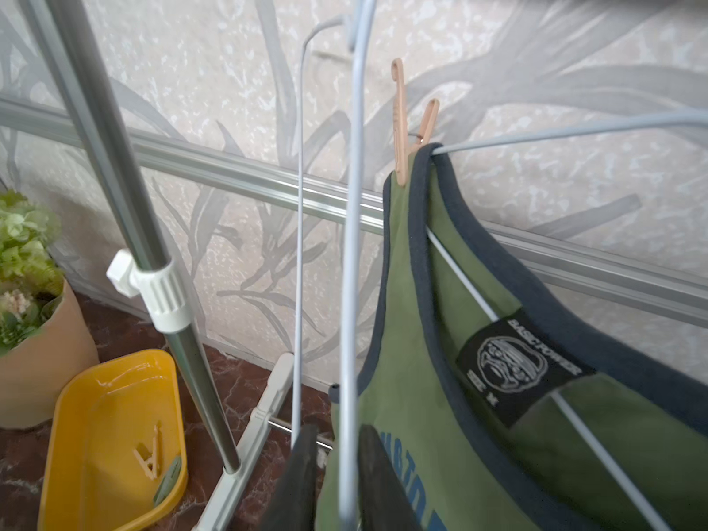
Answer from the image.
Based on the wrist camera, what up or down move of the end effector aligns it with the clothespin seen at (403, 155)? Give it in mm.
Answer: up 59 mm
Based on the wrist camera, what up or down move of the end effector aligns it with the navy-trimmed fabric seen at (644, 371)? Give it in mm.
Answer: up 14 mm
I need the approach-axis distance from the fingertips to the navy-trimmed fabric seen at (644, 371). Give it in mm.
Answer: approx. 13 mm
So is the clothespin seen at (403, 155) left of the fingers, or right of them?
Answer: right
How far across, left or right, is the navy-trimmed fabric seen at (644, 371) from the jaws? Give it in mm.
Answer: right 103 mm
How far forward, along the gripper's axis, is the clothespin seen at (403, 155) from the tips of the jaws? Give it in mm.
Answer: approx. 161 mm
